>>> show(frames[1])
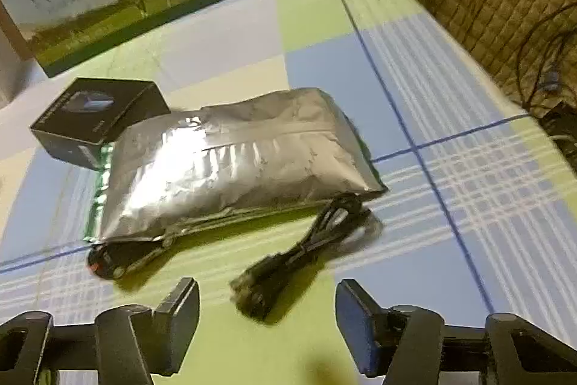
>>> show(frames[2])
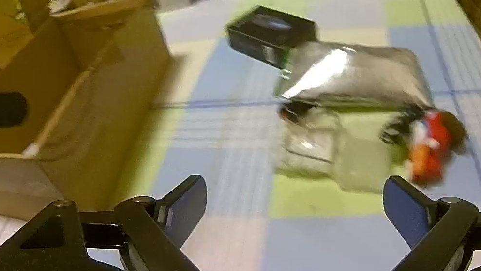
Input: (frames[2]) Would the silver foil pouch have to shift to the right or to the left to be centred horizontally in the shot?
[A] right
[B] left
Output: [B] left
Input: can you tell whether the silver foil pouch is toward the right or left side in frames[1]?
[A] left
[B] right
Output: [A] left
